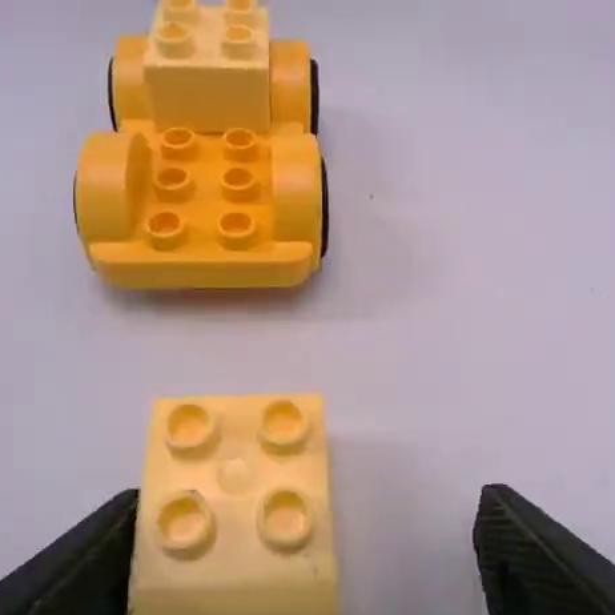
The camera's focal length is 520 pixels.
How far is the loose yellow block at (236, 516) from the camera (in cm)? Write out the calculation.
True span ≈ 3.1 cm
Endpoints: (137, 516), (332, 516)
Apparent span = 332 - 137 = 195 px
Depth = focal length · true span / apparent span = 520 · 3.1 / 195 = 8.3 cm
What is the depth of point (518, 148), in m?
0.18
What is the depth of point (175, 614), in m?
0.08
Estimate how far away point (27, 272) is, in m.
0.14
